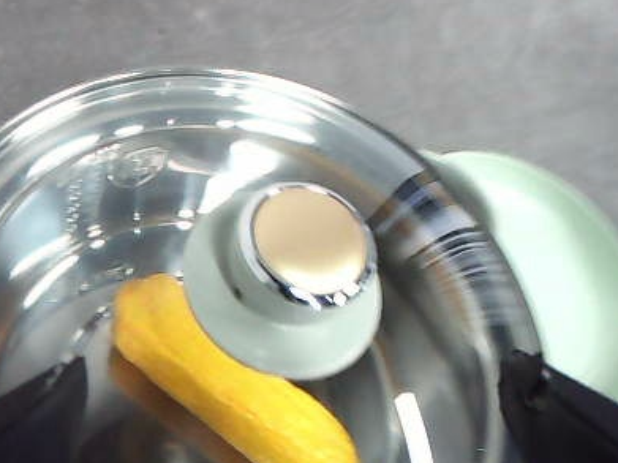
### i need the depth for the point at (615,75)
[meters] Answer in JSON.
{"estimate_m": 0.681}

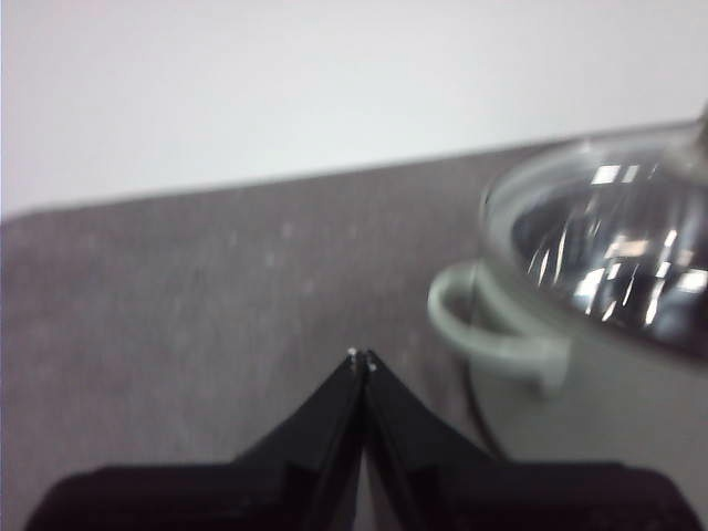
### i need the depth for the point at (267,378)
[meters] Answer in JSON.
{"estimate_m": 0.378}

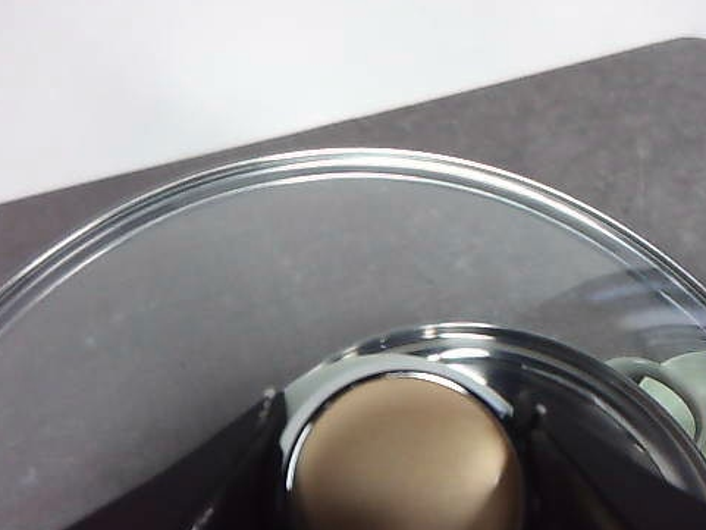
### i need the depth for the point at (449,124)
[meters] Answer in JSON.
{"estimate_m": 0.806}

